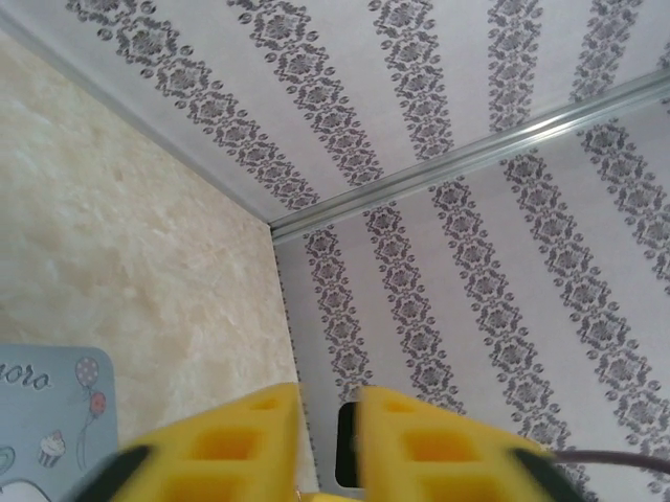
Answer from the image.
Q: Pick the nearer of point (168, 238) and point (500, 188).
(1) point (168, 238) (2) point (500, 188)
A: 1
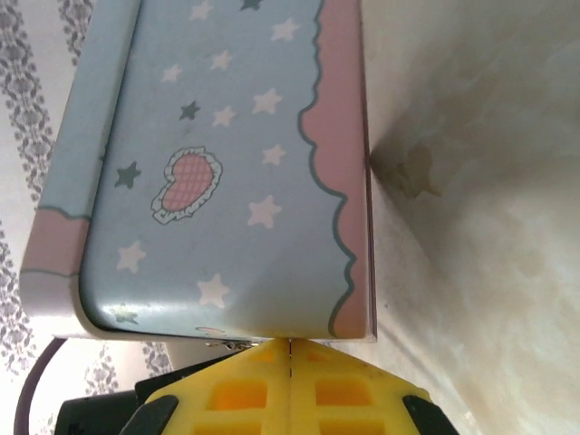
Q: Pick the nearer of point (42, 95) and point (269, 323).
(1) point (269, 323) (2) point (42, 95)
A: 1
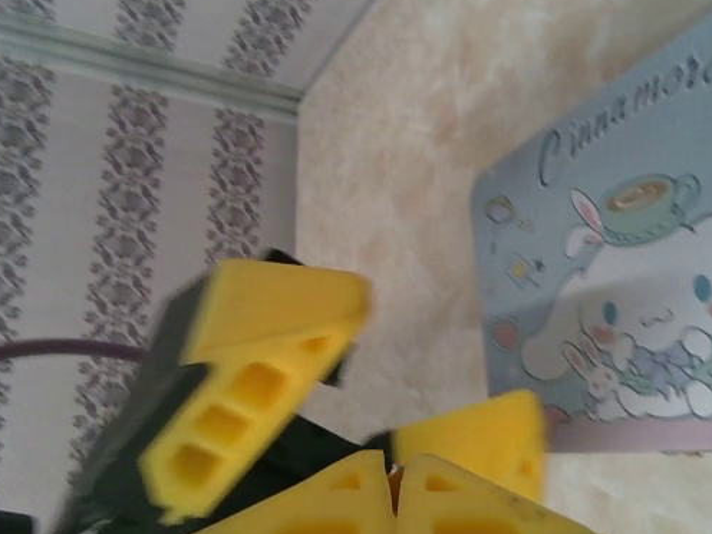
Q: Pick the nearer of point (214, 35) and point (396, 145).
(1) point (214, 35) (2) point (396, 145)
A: 2
